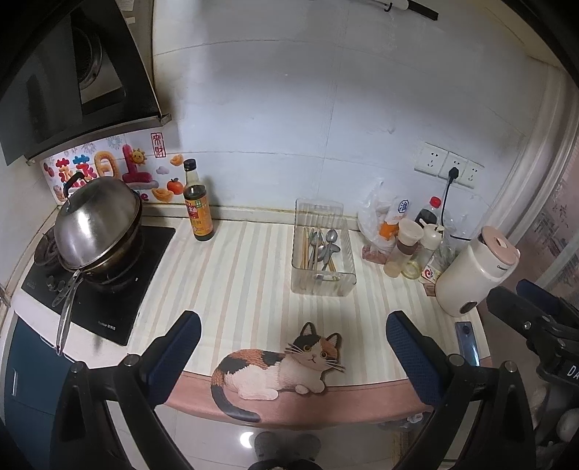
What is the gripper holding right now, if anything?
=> Nothing
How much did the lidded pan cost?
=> Can't tell from the photo.
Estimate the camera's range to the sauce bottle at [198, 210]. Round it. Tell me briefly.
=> Measured from the camera, the sauce bottle at [198, 210] is 55 cm away.
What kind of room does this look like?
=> It looks like a kitchen with a stove and a light striped countertop.
